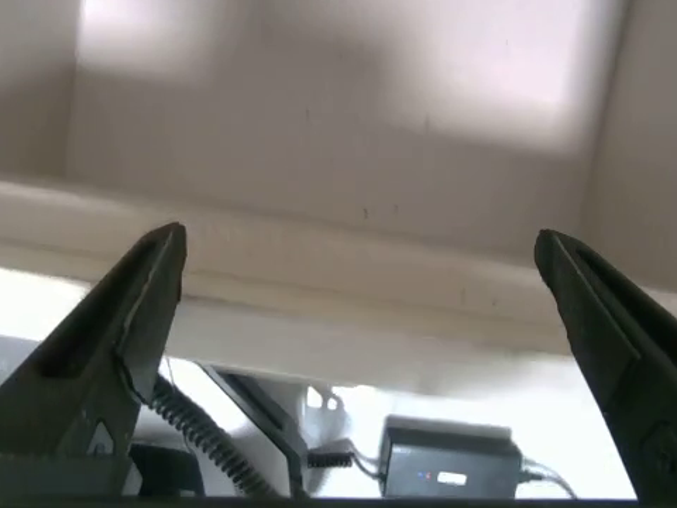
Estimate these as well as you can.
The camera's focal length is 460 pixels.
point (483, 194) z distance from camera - 292 mm
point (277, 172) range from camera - 284 mm
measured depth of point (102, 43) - 266 mm
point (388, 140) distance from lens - 288 mm
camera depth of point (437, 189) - 293 mm
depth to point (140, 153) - 268 mm
